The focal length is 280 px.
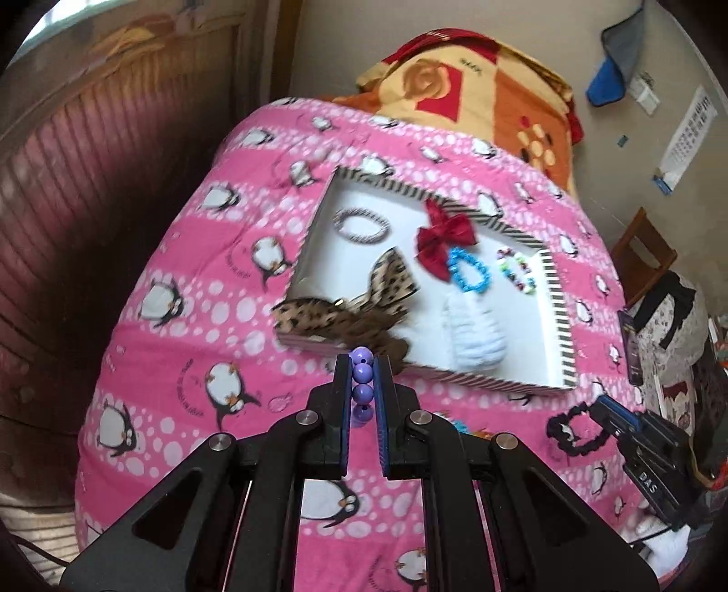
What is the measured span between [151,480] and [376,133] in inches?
21.57

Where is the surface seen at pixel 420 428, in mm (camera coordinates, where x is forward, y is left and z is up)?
(69, -16, -35)

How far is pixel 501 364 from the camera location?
0.913ft

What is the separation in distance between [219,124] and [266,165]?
308 mm

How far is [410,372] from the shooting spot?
23.9cm

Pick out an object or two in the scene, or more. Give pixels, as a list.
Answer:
- purple bead bracelet (362, 379)

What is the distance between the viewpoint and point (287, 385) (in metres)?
0.223

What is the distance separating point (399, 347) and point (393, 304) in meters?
0.070

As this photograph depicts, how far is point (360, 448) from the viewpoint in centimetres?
20.9

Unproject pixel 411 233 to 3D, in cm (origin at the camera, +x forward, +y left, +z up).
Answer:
(33.7, -6.3, 8.1)

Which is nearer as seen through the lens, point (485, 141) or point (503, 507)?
point (503, 507)

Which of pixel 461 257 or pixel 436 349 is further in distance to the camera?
pixel 461 257

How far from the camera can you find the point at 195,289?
0.235 m

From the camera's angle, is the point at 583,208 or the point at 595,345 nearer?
the point at 595,345

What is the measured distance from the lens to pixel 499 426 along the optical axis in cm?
24.4

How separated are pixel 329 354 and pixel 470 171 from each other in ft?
1.280

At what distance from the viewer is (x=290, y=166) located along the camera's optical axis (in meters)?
0.337

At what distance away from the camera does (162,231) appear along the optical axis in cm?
44.6
